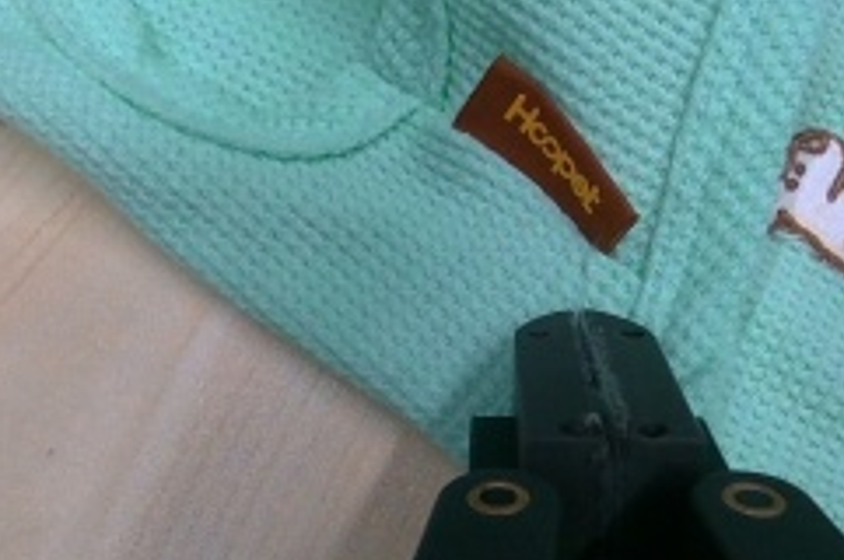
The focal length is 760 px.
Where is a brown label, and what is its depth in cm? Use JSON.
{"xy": [513, 117], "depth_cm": 9.9}
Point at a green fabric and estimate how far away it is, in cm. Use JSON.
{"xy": [236, 54], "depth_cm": 10.4}
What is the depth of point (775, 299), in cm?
9.9
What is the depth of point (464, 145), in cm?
10.0
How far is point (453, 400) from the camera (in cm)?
9.4
